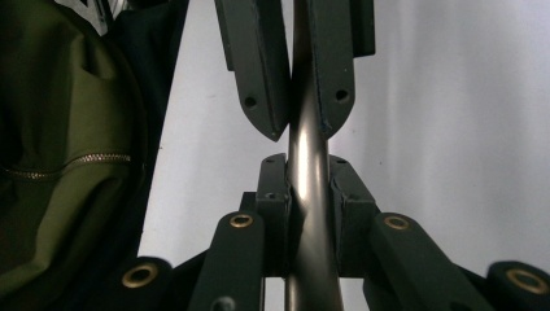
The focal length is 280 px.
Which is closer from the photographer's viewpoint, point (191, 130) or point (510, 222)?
point (510, 222)

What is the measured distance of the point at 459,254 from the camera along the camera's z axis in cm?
12.3

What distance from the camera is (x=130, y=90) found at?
257 millimetres

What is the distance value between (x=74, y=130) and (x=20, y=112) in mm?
45

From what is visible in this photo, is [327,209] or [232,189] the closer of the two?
[327,209]

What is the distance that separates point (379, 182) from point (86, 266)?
24.5cm

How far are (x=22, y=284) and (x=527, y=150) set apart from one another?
13.10 inches

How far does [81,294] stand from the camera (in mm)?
233

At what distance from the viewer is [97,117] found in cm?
22.4

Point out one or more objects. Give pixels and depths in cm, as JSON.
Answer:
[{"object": "olive sleeve", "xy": [59, 161], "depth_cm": 22.7}]

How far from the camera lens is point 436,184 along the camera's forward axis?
5.28 inches

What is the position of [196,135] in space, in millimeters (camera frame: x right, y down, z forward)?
(-48, -12, 173)

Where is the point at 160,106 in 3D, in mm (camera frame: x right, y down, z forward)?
(-104, -44, 256)

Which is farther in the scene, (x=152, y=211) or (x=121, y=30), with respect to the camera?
(x=121, y=30)

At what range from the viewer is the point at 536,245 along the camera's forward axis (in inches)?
4.69

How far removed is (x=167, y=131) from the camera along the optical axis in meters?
0.179

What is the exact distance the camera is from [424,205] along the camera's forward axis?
13.3 centimetres

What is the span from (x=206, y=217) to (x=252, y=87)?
0.103 m
